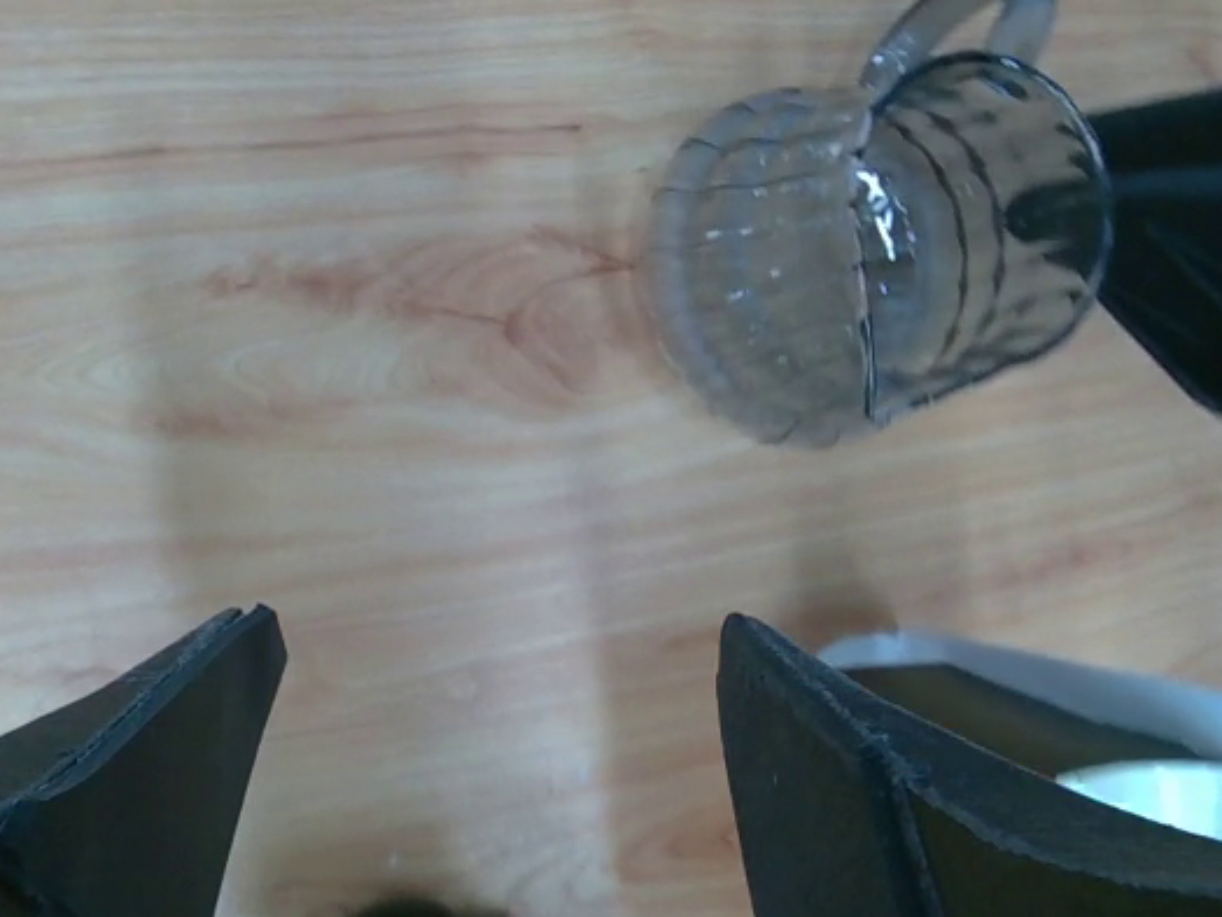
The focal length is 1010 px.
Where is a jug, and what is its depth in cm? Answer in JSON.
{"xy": [880, 213], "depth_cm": 28.1}
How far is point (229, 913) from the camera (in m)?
0.293
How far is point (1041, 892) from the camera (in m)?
0.062
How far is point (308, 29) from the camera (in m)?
0.289
